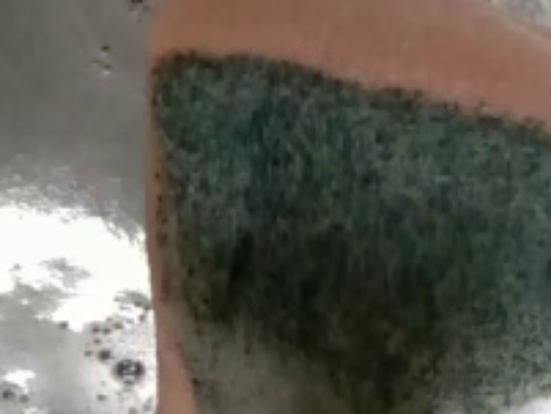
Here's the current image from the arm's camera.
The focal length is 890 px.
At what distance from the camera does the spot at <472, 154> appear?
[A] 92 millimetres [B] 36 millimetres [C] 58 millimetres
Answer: [A] 92 millimetres
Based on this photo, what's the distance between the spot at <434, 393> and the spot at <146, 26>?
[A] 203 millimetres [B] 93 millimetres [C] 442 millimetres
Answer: [B] 93 millimetres
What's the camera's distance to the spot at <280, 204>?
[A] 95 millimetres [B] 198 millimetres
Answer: [A] 95 millimetres
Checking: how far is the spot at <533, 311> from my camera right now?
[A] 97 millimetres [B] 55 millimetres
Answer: [A] 97 millimetres
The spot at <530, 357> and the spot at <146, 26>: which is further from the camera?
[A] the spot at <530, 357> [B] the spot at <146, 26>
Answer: [B] the spot at <146, 26>
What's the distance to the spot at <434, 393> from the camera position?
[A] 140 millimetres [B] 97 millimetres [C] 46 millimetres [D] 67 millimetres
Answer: [B] 97 millimetres
